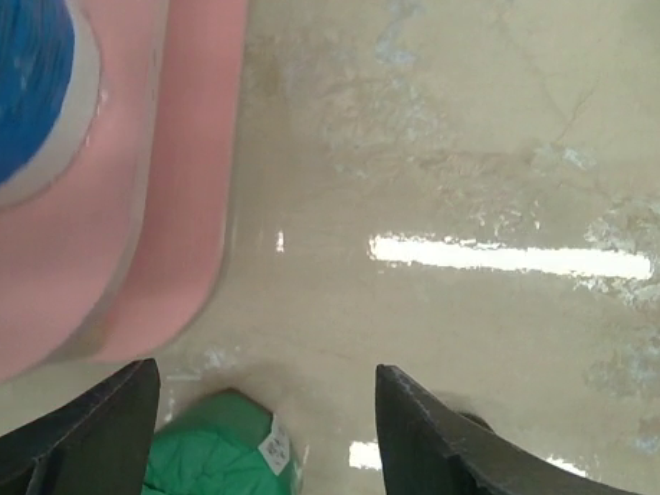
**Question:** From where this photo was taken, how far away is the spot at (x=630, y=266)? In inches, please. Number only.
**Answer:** 16.5

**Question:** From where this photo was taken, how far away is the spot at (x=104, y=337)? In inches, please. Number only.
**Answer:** 15.3

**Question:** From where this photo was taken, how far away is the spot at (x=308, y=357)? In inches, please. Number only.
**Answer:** 16.3

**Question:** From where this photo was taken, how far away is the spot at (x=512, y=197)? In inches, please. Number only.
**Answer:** 16.8

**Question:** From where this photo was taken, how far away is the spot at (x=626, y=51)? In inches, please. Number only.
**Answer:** 17.3

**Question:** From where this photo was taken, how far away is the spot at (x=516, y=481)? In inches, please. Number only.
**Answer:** 2.9

